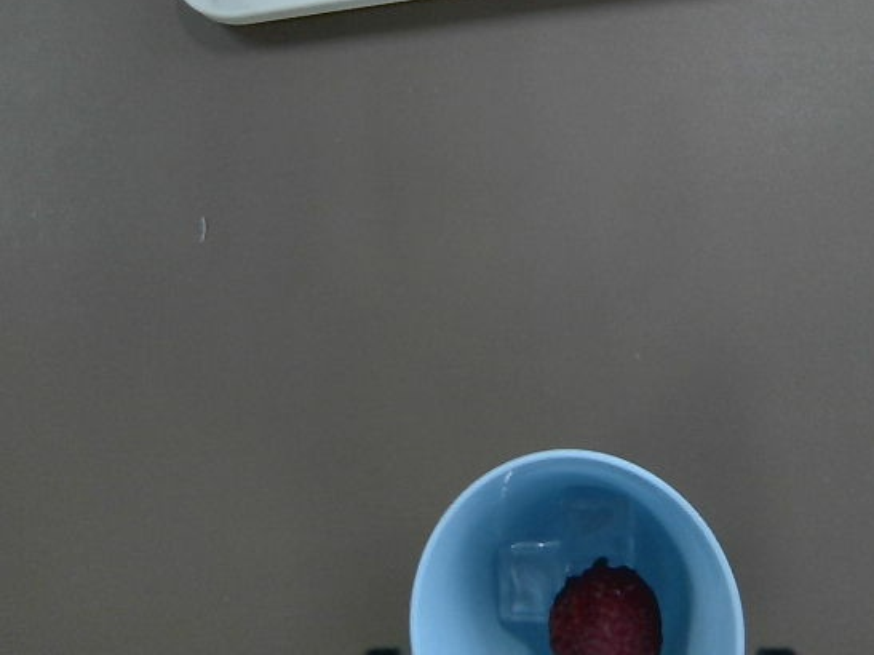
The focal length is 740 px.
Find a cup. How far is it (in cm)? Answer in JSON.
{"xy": [548, 507], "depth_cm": 23.0}
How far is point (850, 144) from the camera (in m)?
0.28
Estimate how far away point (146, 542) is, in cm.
27.4
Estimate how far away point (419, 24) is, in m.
0.32
